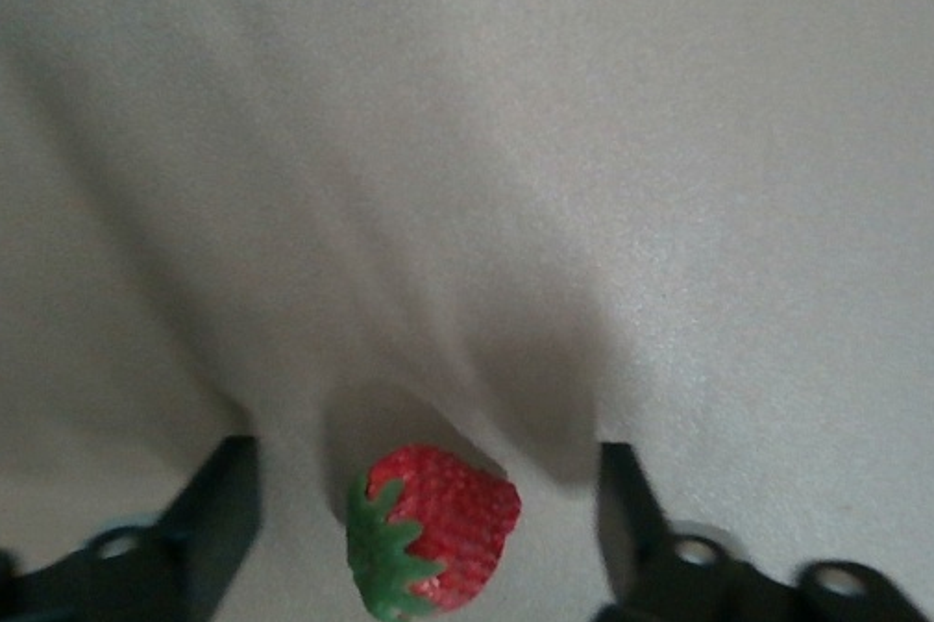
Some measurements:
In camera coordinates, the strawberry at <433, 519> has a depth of 13.6 centimeters.
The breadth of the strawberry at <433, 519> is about 3.2 centimeters.
